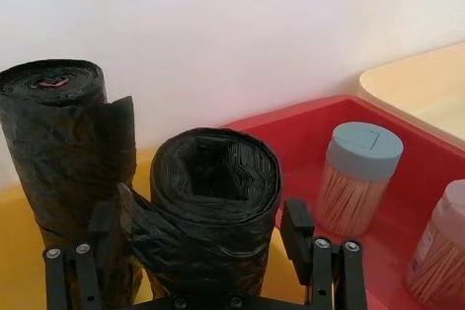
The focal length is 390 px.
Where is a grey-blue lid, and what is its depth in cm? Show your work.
Location: (364, 151)
Edges: (331, 140), (397, 162)
Span in the image = sqrt((397 - 331)**2 + (162 - 140)**2) = 70 px
Physical span ~ 4.7 cm
Depth = focal length * physical span / span in the image = 390 * 4.7 / 70 = 26.2 cm
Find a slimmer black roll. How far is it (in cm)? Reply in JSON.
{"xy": [200, 237], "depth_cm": 11.3}
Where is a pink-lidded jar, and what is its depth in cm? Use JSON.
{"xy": [457, 264], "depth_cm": 23.1}
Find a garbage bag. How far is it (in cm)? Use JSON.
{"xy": [71, 141], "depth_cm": 15.6}
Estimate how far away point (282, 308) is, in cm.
11.3
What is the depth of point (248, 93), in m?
0.339
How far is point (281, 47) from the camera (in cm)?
33.2
